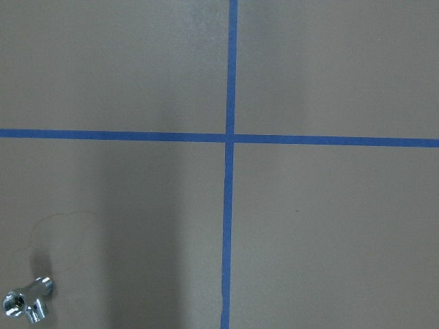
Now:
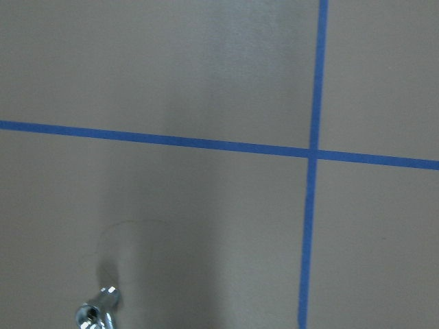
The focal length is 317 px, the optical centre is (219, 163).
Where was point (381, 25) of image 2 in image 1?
[286, 15]
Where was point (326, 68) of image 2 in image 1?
[238, 57]
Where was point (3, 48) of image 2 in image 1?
out of view
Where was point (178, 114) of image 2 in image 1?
[100, 108]
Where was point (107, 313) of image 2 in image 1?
[37, 300]
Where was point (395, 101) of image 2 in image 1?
[302, 85]
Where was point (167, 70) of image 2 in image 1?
[87, 66]
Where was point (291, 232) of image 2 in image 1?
[213, 212]
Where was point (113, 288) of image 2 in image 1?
[47, 278]
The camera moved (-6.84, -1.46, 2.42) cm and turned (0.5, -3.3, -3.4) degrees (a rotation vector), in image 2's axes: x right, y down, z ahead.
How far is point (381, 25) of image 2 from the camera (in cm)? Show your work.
Same point in image 1: (286, 15)
Lens distortion: small
Without the rotation = (286, 15) rotated by (-0.5, 3.3, 3.4) degrees = (314, 21)
Disparity in x = 314 − 381 = -67 px
Pixels from centre = 314 − 219 = 95 px
Depth = (focal length × move right − pixels from centre × move ahead) / disparity = (317 × (-6.84) − 95 × 2.42) / (-67) = (-2168.28 − 229.9) / (-67) = -2398.18 / (-67) = 35.8 cm
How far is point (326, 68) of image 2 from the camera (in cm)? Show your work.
Same point in image 1: (238, 57)
Lens distortion: small
Without the rotation = (238, 57) rotated by (-0.5, 3.3, 3.4) degrees = (263, 61)
Disparity in x = 263 − 326 = -63 px
Pixels from centre = 263 − 219 = 44 px
Depth = (focal length × move right − pixels from centre × move ahead) / disparity = (317 × (-6.84) − 44 × 2.42) / (-63) = (-2168.28 − 106.48) / (-63) = -2274.76 / (-63) = 36.1 cm
